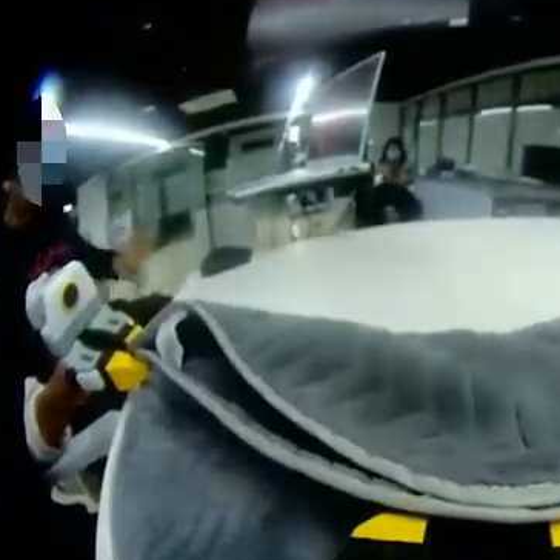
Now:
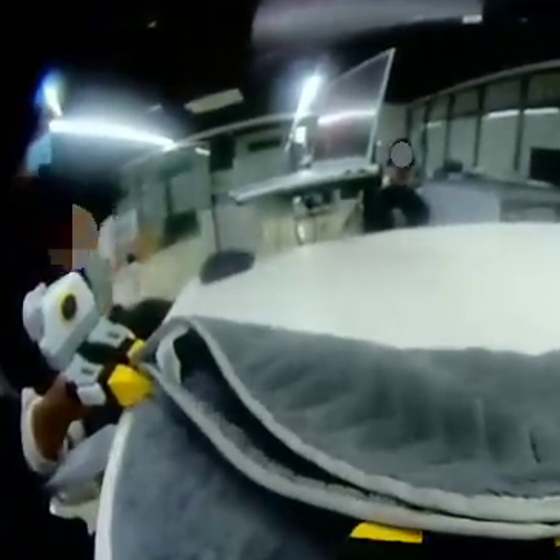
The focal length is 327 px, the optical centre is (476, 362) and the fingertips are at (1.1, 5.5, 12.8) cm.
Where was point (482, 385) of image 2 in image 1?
[469, 365]
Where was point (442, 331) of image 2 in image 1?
[434, 319]
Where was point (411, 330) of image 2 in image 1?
[405, 318]
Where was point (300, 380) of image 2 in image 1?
[299, 359]
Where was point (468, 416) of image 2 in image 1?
[457, 393]
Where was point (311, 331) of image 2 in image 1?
[307, 314]
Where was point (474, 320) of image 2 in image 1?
[465, 310]
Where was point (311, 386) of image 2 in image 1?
[310, 365]
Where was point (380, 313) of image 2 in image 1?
[373, 299]
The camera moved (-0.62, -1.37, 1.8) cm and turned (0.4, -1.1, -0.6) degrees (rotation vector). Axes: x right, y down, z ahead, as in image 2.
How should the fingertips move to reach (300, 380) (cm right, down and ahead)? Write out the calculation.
In image 1: (299, 359)
Lens distortion: too large to triangulate
Depth ≈ 14.7 cm
Right of the camera ≈ -8.8 cm
Down from the camera ≈ 0.9 cm
Offset = (right, down, depth) - fingertips = (-8.8, 0.9, 14.7) - (1.1, 5.5, 12.8) = (-9.9, -4.6, 1.9) cm
Between the fingers? no
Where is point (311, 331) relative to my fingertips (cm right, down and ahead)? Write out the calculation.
In image 1: (307, 314)
Lens distortion: too large to triangulate
Depth ≈ 26.0 cm
Right of the camera ≈ -14.5 cm
Down from the camera ≈ -2.7 cm
Offset = (right, down, depth) - fingertips = (-14.5, -2.7, 26.0) - (1.1, 5.5, 12.8) = (-15.6, -8.2, 13.2) cm
Between the fingers? no
